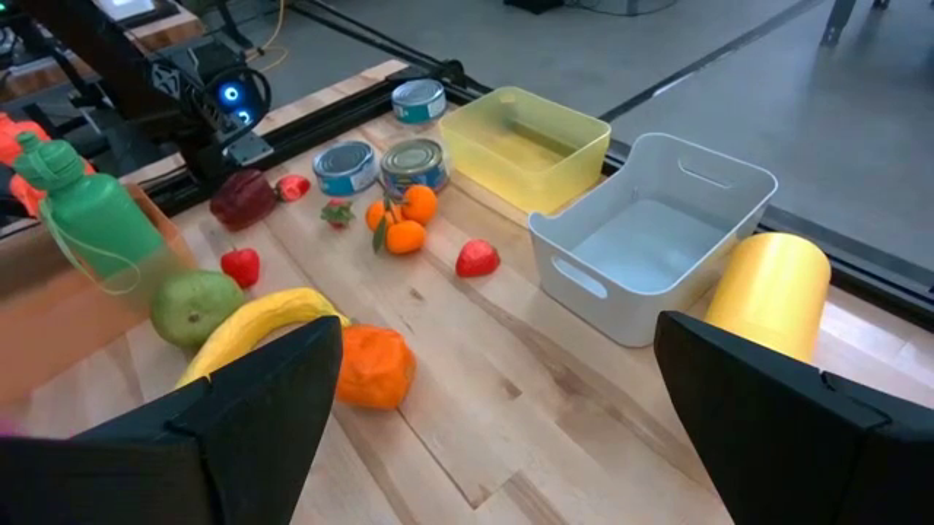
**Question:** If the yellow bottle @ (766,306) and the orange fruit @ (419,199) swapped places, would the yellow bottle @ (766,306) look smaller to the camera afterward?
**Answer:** Yes

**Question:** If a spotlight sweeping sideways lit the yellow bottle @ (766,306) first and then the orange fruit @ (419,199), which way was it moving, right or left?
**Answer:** Left

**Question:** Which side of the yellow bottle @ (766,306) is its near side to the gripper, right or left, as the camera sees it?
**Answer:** Left

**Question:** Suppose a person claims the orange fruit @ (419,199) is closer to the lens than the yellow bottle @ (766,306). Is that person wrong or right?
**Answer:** Wrong

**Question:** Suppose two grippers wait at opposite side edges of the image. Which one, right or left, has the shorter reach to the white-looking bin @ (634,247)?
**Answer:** Right

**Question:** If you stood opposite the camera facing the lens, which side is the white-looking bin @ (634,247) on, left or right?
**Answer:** Left

